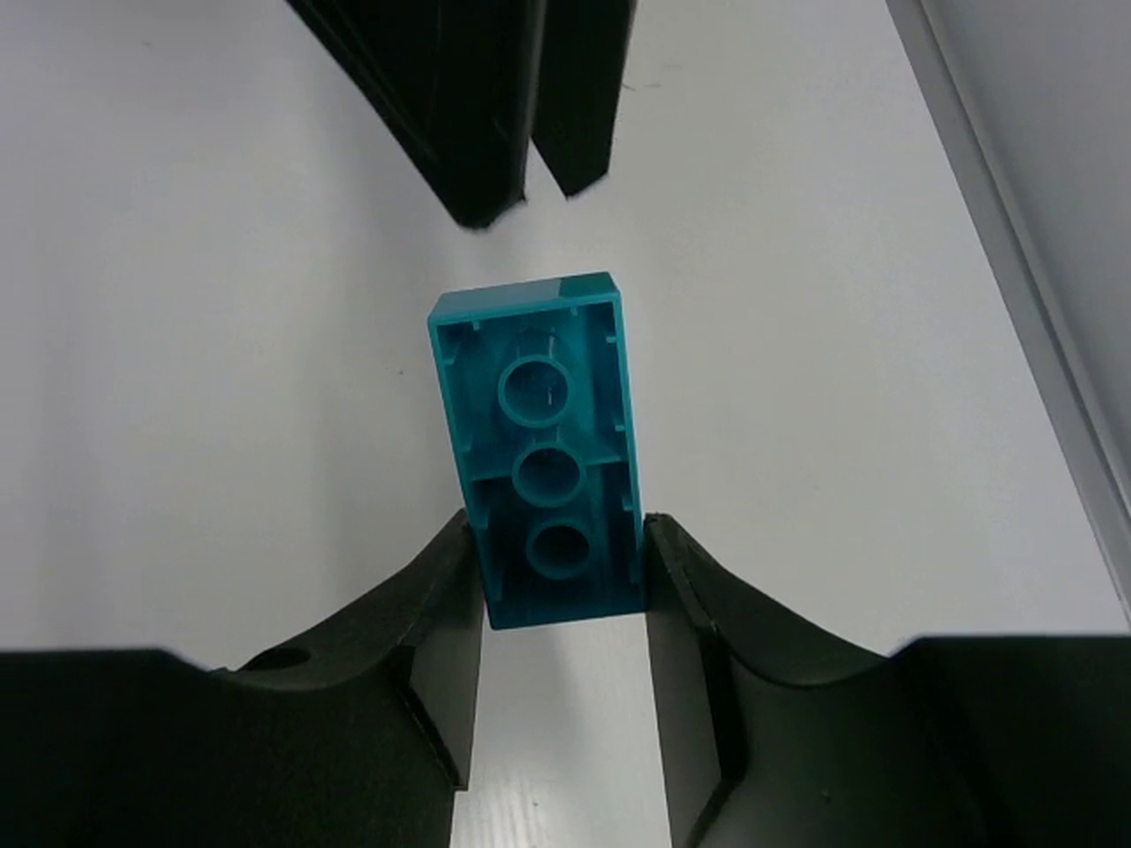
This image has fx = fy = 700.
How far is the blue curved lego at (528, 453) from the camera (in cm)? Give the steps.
Real span ≈ 3.1 cm
Opposite edges: (456, 463), (633, 440)
Apparent span = √((633 - 456)² + (463 - 440)²) = 178 px
Depth = focal length · real span / apparent span = 700 · 3.1 / 178 = 12.2 cm
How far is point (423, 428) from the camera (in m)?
0.354
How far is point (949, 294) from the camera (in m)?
0.432
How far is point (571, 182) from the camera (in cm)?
19.2
